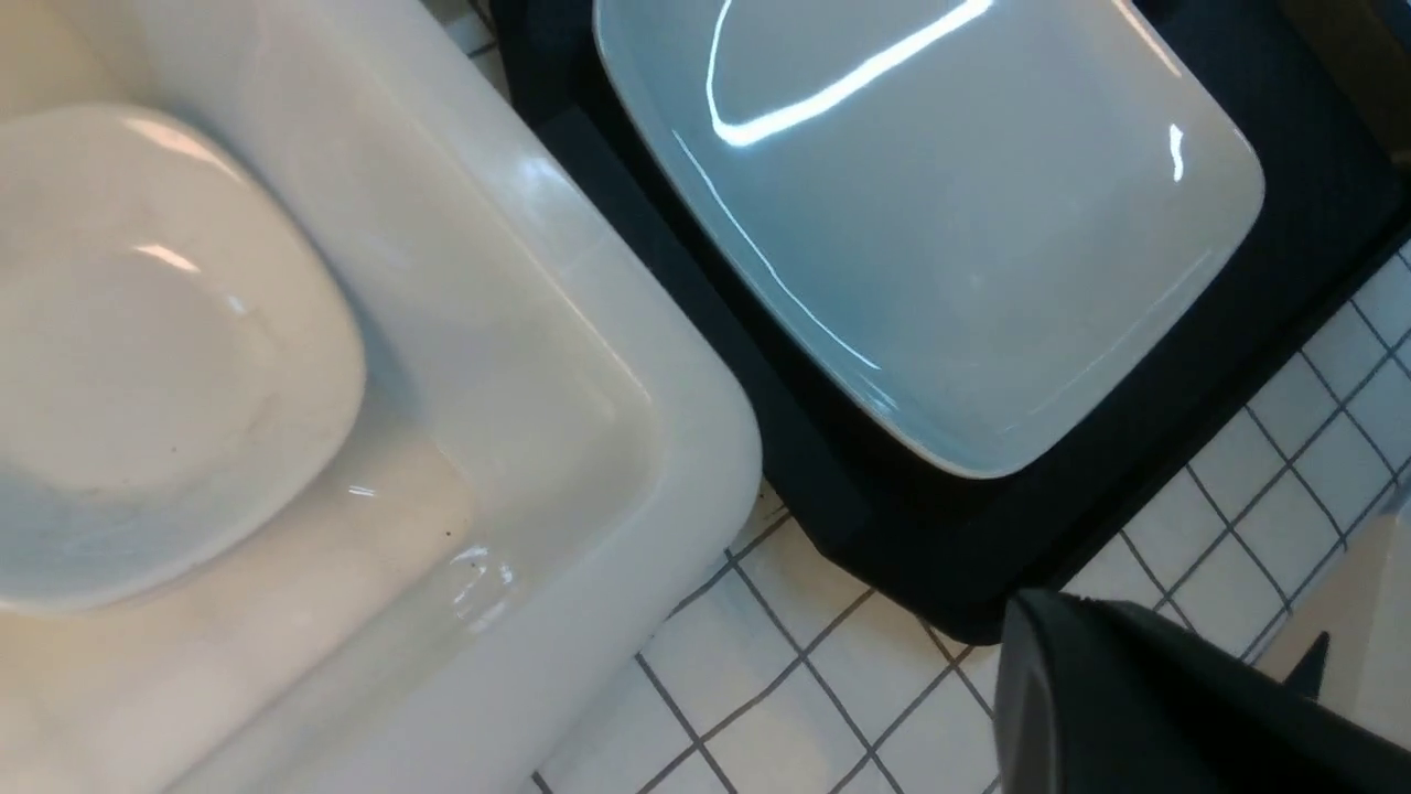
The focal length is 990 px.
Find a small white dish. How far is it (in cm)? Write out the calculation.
Location: (143, 353)
Edge pixels: (182, 125), (182, 571)
Size in pixels = 571 - 125 = 446 px
Real size ~ 11.9 cm
Depth = focal length * real size / size in pixels = 990 * 11.9 / 446 = 26.4 cm
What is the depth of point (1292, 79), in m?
0.48
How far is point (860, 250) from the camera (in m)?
0.38
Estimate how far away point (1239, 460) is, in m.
0.42
